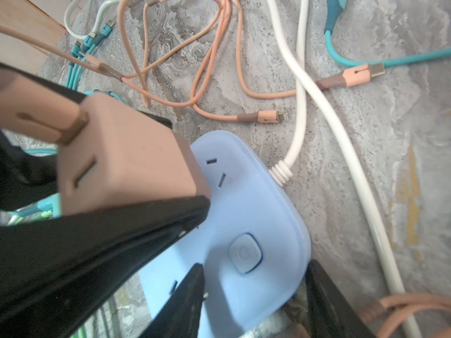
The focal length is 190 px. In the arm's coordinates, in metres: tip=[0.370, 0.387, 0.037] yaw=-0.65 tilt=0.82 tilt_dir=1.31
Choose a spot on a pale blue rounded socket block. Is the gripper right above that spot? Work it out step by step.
Pale blue rounded socket block: at (253, 209)
Spot straight below the gripper: (248, 272)
Error right in the picture ≈ 0.005 m
Error up in the picture ≈ 0.029 m
Picture right, in the arm's axes = (cos(yaw), sin(yaw)) = (cos(-0.65), sin(-0.65)) = (0.796, -0.605)
Picture up, in the arm's axes = (-sin(yaw), cos(yaw)) = (0.605, 0.796)
Move = error right × picture right + error up × picture up = 0.005 × (0.796, -0.605) + 0.029 × (0.605, 0.796) = (0.022, 0.020) m
Target = tip + move = (0.370, 0.387) + (0.022, 0.020) = (0.392, 0.407) m
Length of the move = √(0.022² + 0.020²) = 0.030 m
Lined up (within 0.02 m)? 0.030 ≥ 0.02, so no
